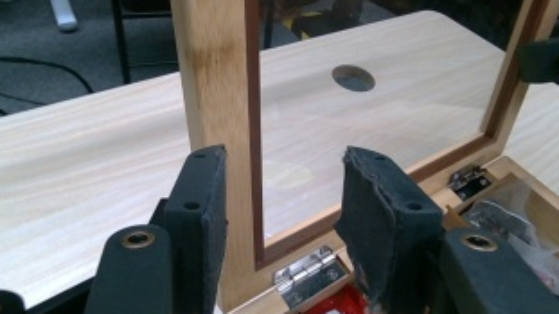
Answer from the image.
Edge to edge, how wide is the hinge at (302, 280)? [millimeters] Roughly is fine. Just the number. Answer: 17
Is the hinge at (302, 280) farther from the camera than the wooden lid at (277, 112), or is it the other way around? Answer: hinge
